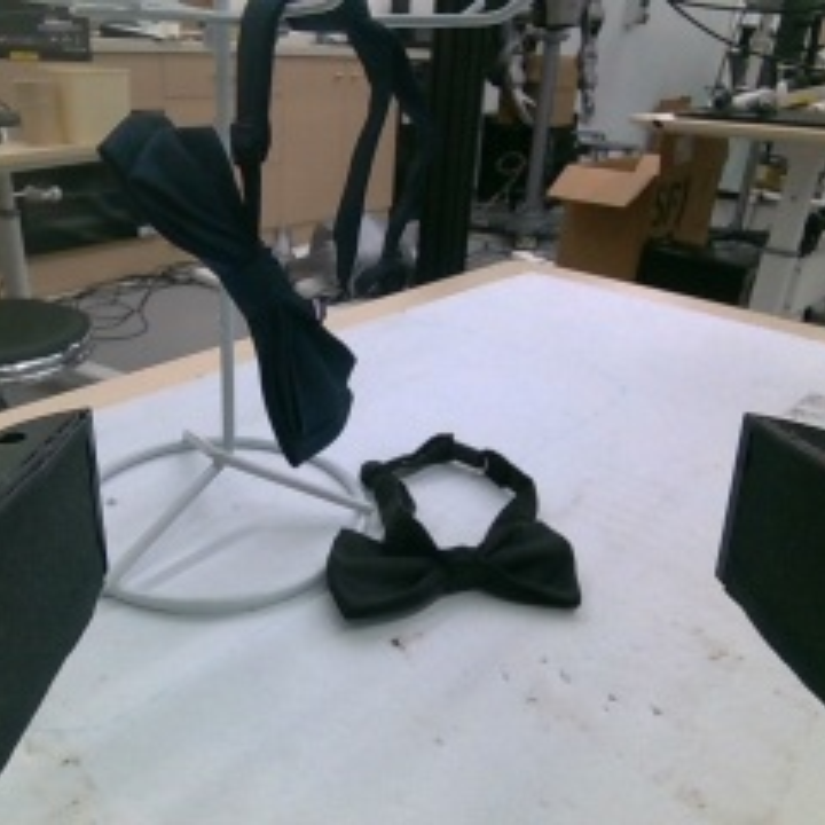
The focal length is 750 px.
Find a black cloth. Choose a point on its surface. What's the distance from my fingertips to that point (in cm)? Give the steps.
Where the fingertips would meet: at (400, 461), depth ≈ 11.4 cm
Black cloth: at (166, 163), depth ≈ 21.0 cm
Ahead = object depth - fingertip depth = 21.0 - 11.4 = 9.6 cm
Right of the fingertips ≈ -5.8 cm
Down from the fingertips ≈ -7.7 cm
Straight-line distance = √(ahead² + right² + down²) = √(9.6² + (-5.8)² + (-7.7)²) = 13.6 cm
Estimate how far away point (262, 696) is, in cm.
24.6
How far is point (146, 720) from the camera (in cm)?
23.6
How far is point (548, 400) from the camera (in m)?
0.463
